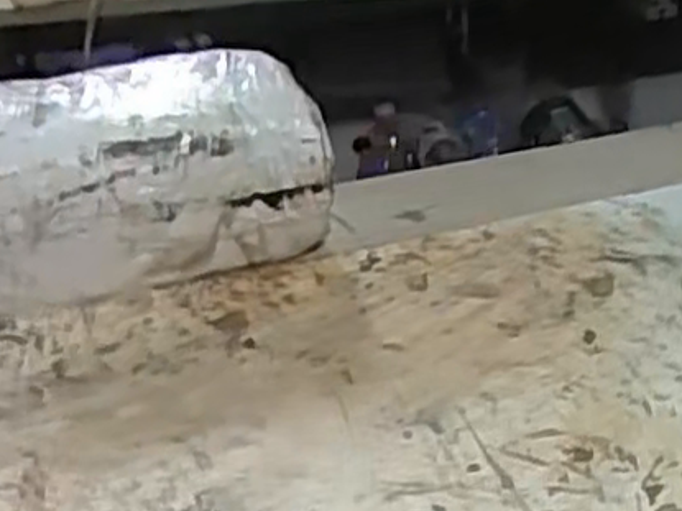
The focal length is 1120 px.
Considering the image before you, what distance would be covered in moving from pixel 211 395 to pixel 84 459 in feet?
0.247

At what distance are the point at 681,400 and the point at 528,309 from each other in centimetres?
11.6

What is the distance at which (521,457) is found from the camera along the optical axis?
0.559 m

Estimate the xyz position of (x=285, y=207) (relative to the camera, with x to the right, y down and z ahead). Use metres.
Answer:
(-0.035, -0.030, 0.710)

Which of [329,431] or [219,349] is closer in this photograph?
[329,431]

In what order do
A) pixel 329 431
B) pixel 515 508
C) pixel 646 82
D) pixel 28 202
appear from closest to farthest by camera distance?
pixel 515 508, pixel 329 431, pixel 28 202, pixel 646 82

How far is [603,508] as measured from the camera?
0.528m

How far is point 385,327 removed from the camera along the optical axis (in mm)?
660

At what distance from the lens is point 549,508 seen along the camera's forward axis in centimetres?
53.0

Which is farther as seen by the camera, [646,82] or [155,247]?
[646,82]

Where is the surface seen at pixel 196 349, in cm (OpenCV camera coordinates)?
(-8.3, 5.4, 65.7)

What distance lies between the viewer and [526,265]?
27.90 inches

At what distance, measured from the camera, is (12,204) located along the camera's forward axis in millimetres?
646

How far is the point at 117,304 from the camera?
695 mm

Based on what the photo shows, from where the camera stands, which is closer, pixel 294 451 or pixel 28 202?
pixel 294 451

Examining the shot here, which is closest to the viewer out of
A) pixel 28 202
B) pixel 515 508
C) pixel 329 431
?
pixel 515 508

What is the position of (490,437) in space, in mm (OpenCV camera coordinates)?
(77, 95, 574)

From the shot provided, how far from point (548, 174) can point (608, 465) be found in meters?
0.356

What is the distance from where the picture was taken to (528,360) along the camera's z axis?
62.9 centimetres

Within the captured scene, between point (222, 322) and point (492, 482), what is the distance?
0.209 metres

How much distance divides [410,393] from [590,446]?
10.2 cm

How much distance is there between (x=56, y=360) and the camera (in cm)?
65.0

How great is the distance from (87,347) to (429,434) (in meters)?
0.209
